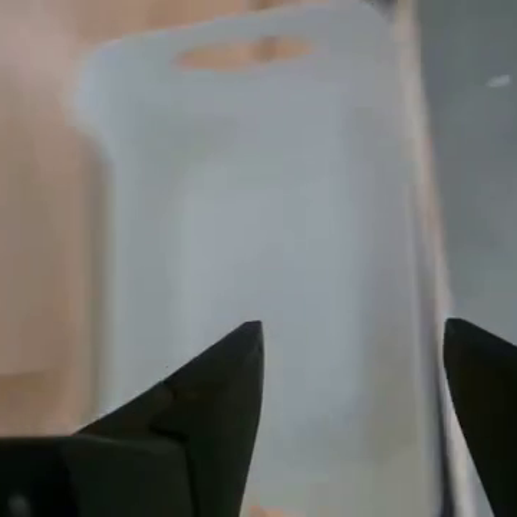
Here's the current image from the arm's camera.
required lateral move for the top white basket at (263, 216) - left
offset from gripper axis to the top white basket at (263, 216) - 46mm to the left and 30mm down
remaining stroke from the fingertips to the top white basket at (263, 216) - 213mm
